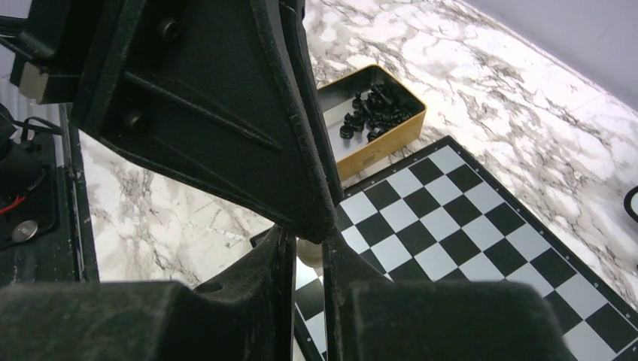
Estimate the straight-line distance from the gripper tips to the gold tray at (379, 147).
26.8 cm
